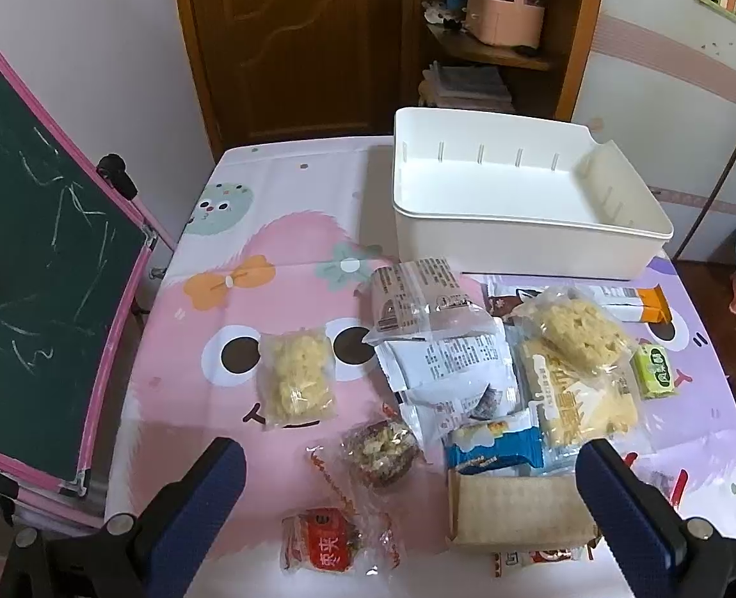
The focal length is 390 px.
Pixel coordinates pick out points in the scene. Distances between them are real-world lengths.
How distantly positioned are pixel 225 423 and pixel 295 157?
1.384 feet

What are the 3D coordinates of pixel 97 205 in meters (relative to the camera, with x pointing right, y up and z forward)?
(-0.477, 0.172, 0.559)

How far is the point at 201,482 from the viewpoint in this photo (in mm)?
81

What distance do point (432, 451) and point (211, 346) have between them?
23.3cm

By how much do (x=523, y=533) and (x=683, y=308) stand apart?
0.350 m

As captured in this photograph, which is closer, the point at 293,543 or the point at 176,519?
the point at 176,519

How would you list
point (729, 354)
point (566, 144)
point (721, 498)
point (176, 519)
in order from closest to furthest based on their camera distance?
1. point (176, 519)
2. point (721, 498)
3. point (566, 144)
4. point (729, 354)

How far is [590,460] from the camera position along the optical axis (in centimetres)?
9.0

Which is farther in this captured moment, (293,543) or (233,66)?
(233,66)

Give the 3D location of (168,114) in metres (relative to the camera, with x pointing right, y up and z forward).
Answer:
(-0.742, 0.684, 1.196)

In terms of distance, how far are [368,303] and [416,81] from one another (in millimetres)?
1346

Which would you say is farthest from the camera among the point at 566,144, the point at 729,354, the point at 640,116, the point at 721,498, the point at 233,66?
the point at 233,66

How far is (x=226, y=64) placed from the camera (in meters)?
1.331

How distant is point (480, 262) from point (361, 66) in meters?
1.338

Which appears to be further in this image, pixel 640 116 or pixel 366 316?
pixel 640 116

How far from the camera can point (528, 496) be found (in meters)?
0.241

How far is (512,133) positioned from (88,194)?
0.691m

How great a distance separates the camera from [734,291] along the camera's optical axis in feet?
3.773

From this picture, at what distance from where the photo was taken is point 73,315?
47.9cm

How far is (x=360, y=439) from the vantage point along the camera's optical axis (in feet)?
0.926

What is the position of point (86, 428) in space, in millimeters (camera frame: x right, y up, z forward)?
(-421, -177, 448)

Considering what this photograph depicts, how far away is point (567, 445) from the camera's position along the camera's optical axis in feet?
0.873

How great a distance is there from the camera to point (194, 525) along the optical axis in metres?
0.074
